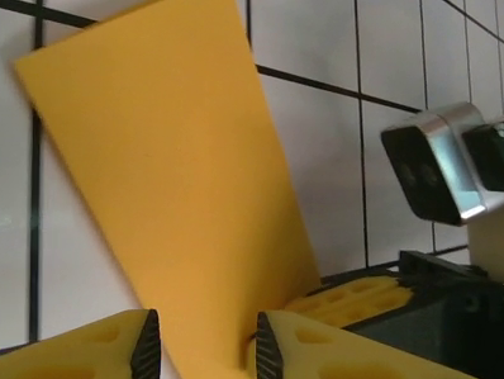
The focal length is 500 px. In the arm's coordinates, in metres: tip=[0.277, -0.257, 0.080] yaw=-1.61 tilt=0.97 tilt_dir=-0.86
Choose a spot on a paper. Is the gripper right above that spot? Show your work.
Paper: at (167, 174)
Spot straight below the gripper: (24, 291)
Offset right in the picture ≈ 0.050 m
Offset up in the picture ≈ 0.036 m
Picture right, in the arm's axes = (cos(yaw), sin(yaw)) = (cos(-1.61), sin(-1.61)) = (-0.039, -0.999)
Picture up, in the arm's axes = (-sin(yaw), cos(yaw)) = (0.999, -0.039)
Move = offset right × picture right + offset up × picture up = 0.050 × (-0.039, -0.999) + 0.036 × (0.999, -0.039) = (0.034, -0.051) m
Goal = tip + move = (0.277, -0.257) + (0.034, -0.051) = (0.311, -0.308) m
Distance to move = √(0.034² + (-0.051)²) = 0.061 m
Lined up (within 0.02 m)? 0.061 ≥ 0.02, so no
